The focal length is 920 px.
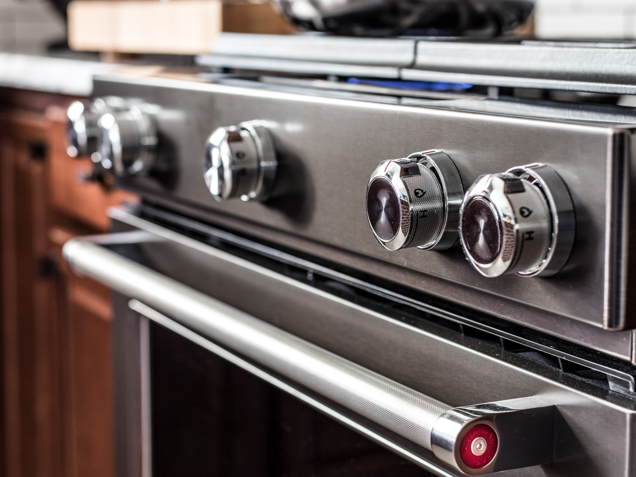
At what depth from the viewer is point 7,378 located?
1589mm

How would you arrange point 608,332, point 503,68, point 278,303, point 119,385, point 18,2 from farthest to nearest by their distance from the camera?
point 18,2 > point 119,385 > point 278,303 > point 503,68 > point 608,332

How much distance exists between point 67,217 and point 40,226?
0.12m

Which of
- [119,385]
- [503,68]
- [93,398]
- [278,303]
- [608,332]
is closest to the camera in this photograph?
[608,332]

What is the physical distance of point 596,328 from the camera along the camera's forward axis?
366 millimetres

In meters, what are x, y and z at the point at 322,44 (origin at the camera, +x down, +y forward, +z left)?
(-0.14, 0.65, 0.00)

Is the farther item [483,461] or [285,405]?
[285,405]

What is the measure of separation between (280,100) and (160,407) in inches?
13.5

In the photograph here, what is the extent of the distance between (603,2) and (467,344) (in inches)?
34.3

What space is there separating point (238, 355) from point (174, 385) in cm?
14

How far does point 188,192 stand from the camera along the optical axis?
0.71 meters

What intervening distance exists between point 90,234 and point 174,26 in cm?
33

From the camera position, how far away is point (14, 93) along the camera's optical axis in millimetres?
1464

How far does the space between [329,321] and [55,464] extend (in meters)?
1.00

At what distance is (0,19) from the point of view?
2134 millimetres

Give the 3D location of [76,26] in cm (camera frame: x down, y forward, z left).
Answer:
(-30, 131, 34)

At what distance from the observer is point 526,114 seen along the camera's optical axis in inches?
15.9

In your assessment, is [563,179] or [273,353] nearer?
[563,179]

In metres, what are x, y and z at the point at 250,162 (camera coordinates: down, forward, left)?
(-0.05, 0.58, 0.04)

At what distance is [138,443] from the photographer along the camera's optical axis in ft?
2.72

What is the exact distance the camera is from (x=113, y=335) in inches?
33.9

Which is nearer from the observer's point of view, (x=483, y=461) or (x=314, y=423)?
(x=483, y=461)

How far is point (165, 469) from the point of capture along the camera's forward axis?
798mm
